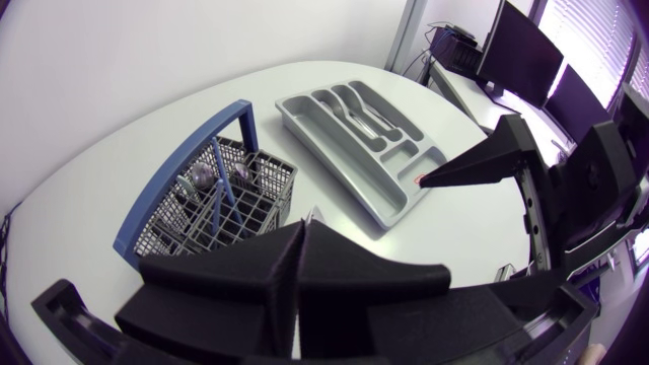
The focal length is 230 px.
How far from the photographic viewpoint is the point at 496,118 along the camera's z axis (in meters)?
0.818

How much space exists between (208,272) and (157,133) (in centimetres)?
56.7

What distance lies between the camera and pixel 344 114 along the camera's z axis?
550 millimetres

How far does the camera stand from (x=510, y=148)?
0.107 meters

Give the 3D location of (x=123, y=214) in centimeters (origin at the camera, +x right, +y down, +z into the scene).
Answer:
(-36.9, 9.5, 32.1)

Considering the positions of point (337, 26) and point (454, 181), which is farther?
point (337, 26)

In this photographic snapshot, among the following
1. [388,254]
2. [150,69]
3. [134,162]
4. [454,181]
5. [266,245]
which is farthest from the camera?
[150,69]

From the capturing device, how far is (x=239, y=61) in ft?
2.094

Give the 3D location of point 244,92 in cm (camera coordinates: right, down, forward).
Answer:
(-19.8, -20.5, 60.5)

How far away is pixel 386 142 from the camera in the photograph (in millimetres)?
480

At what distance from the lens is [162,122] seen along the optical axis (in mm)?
490

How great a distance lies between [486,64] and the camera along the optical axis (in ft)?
2.653

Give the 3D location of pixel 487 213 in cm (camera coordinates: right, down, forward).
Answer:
(43.3, 12.1, 45.1)

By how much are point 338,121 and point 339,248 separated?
44.4 centimetres

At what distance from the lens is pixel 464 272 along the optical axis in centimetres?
34.8

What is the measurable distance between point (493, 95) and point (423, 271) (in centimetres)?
142.7

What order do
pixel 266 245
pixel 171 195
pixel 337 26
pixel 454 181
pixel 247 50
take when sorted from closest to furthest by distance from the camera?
pixel 266 245
pixel 454 181
pixel 171 195
pixel 247 50
pixel 337 26

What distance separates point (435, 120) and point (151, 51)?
2.794ft

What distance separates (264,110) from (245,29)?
27.0cm

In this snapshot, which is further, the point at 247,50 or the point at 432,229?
the point at 247,50

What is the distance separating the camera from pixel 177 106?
1.752 ft

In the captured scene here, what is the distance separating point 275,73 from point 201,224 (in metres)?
0.590

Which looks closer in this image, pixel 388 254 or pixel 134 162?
pixel 388 254
